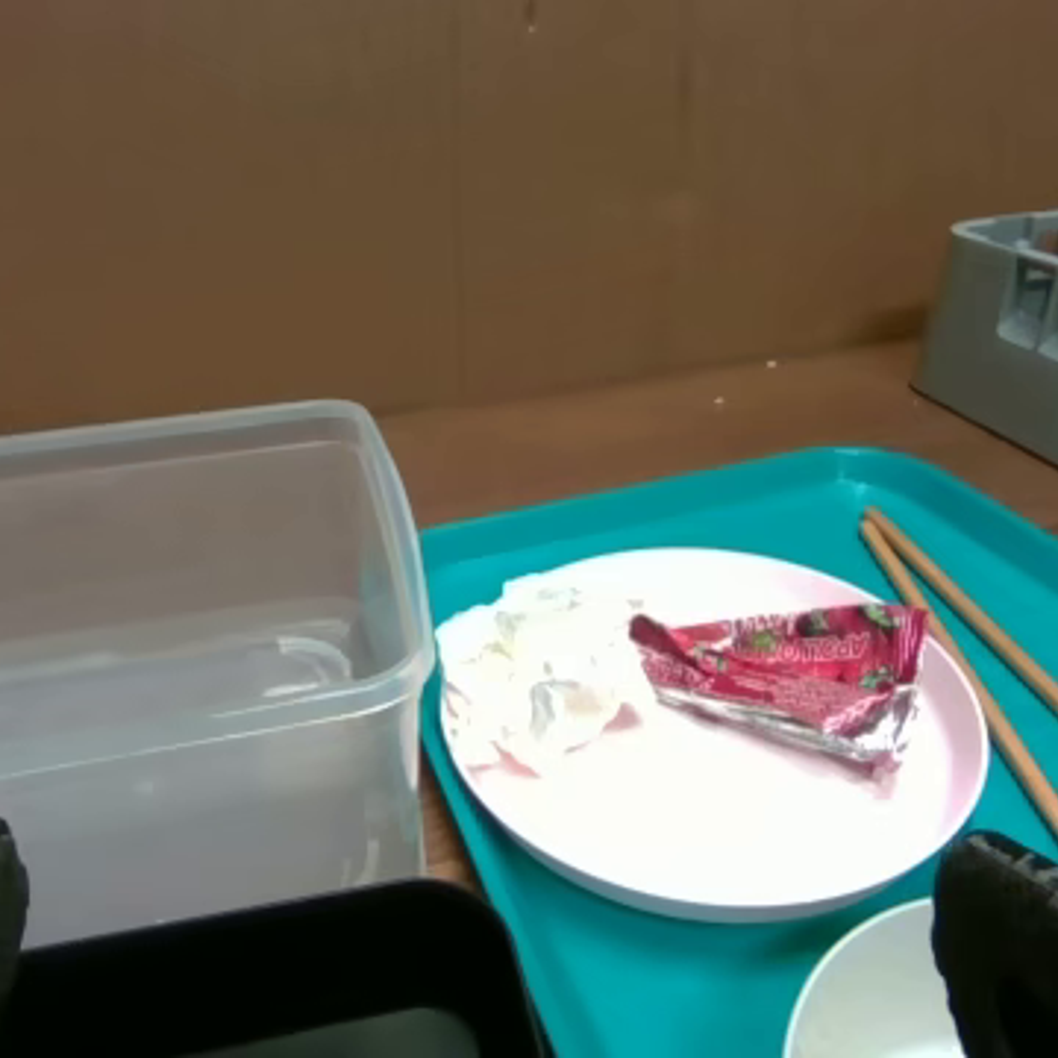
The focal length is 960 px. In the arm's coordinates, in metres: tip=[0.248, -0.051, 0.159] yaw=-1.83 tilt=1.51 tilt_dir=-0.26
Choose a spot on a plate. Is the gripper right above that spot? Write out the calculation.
Plate: at (700, 821)
Going straight down, the gripper lands: below the image
Error right in the image ≈ 0.065 m
Error up in the image ≈ 0.156 m
Image right, in the arm's axes = (cos(yaw), sin(yaw)) = (cos(-1.83), sin(-1.83)) = (-0.256, -0.967)
Image up, in the arm's axes = (-sin(yaw), cos(yaw)) = (0.967, -0.256)
Move = error right × image right + error up × image up = 0.065 × (-0.256, -0.967) + 0.156 × (0.967, -0.256) = (0.134, -0.103) m
Goal = tip + move = (0.248, -0.051) + (0.134, -0.103) = (0.382, -0.154) m
Length of the move = √(0.134² + (-0.103)²) = 0.169 m
Lined up (within 0.02 m)? 0.169 ≥ 0.02, so no
